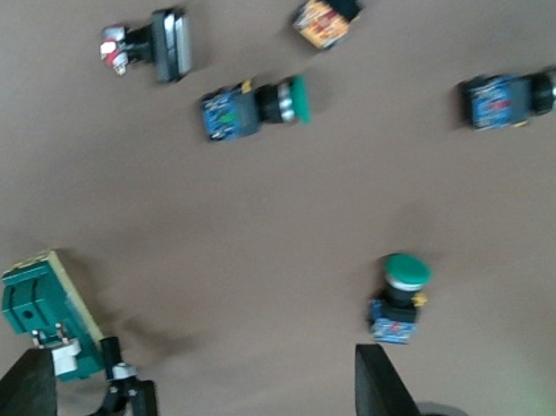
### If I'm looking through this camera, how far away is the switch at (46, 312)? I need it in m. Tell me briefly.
0.419 meters or so.

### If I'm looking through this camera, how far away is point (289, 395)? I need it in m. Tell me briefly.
0.534 meters or so.

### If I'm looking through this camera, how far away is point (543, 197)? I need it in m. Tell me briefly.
0.451 meters or so.

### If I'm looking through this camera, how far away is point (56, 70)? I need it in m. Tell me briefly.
0.376 meters or so.

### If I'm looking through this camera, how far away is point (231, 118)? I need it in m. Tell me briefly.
0.373 meters or so.

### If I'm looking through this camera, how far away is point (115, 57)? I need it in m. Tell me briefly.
0.360 meters or so.

